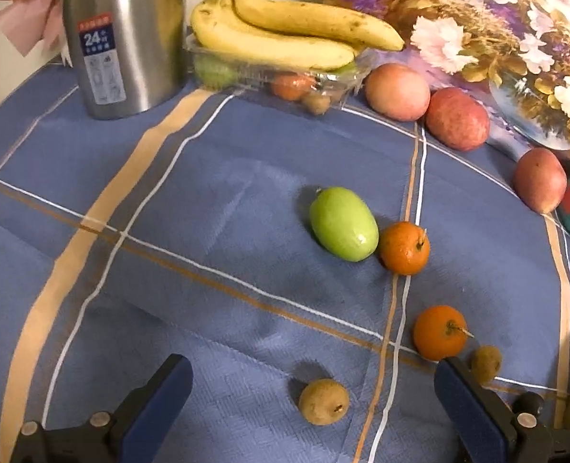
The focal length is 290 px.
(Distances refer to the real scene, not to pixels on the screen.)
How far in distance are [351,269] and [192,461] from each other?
15.8 cm

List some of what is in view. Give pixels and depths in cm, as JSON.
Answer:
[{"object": "desk", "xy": [221, 184], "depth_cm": 21.6}]

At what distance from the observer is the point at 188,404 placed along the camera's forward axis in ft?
0.445

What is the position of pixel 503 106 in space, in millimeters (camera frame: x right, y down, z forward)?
(279, -180, 281)

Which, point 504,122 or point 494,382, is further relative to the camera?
point 504,122

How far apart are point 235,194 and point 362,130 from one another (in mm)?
149

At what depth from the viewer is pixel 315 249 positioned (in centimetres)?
19.6

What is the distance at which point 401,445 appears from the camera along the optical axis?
0.435 feet

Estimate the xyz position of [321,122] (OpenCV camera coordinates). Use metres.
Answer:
(0.033, -0.108, 0.273)

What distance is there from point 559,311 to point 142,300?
0.375 metres

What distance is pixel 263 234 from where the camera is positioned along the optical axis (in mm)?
198

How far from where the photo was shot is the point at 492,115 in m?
0.298

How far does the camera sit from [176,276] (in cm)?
17.5

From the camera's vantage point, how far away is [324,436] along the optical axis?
0.441 ft

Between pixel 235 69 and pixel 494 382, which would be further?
pixel 235 69

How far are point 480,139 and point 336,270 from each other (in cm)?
24.0

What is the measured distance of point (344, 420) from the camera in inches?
5.51

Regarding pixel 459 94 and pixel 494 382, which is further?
pixel 459 94
